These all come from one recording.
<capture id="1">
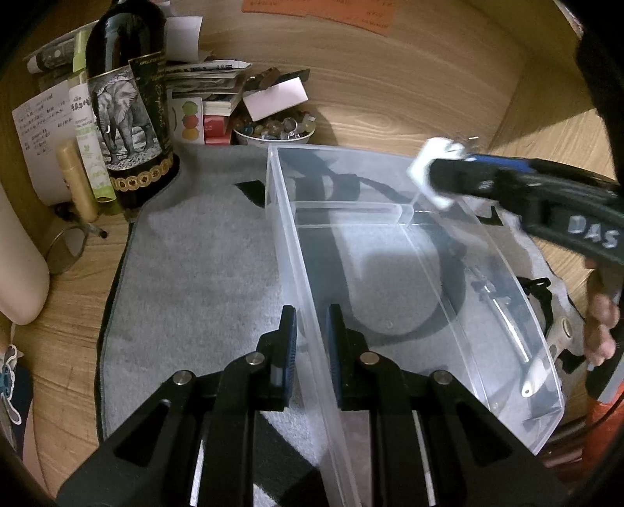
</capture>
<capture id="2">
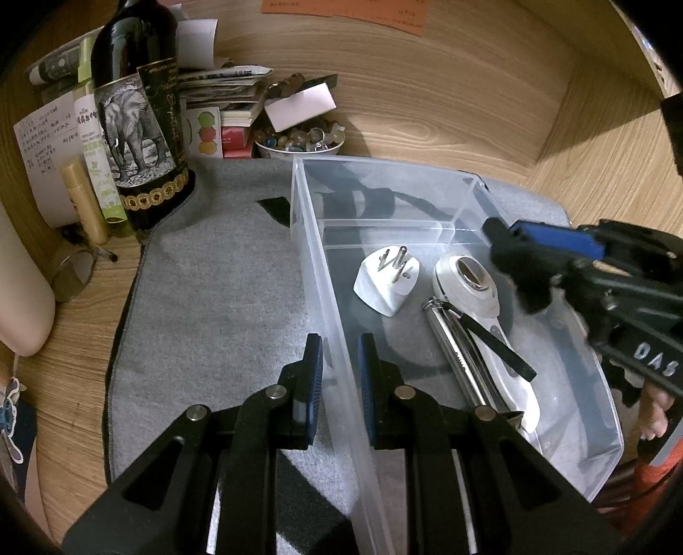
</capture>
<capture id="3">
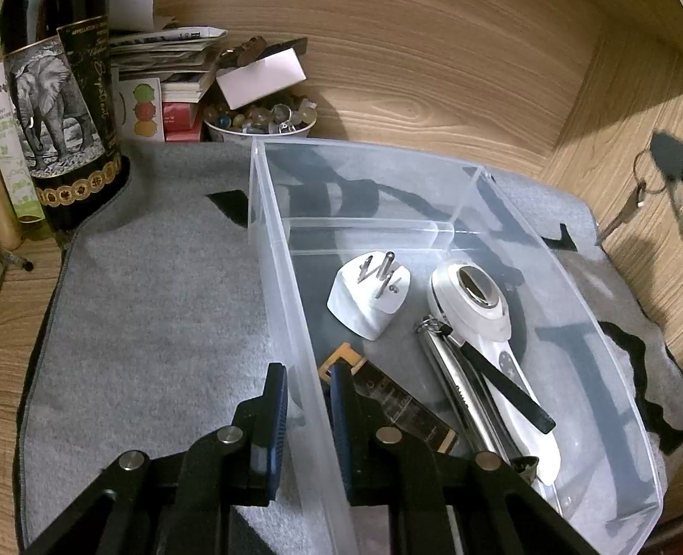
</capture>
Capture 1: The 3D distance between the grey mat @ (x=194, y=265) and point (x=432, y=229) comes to 219 millimetres.
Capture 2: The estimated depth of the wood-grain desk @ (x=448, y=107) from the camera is 309 millimetres.
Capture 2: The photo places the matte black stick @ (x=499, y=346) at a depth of 148 millimetres.
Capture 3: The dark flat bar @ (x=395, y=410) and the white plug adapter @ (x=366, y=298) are 55 millimetres apart.
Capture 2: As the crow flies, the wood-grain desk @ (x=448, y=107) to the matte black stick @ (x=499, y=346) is 344 millimetres.
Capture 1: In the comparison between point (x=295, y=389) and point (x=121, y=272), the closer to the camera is point (x=295, y=389).
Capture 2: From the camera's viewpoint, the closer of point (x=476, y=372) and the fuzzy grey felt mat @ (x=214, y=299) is point (x=476, y=372).
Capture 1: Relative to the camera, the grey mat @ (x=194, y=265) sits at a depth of 171 millimetres.
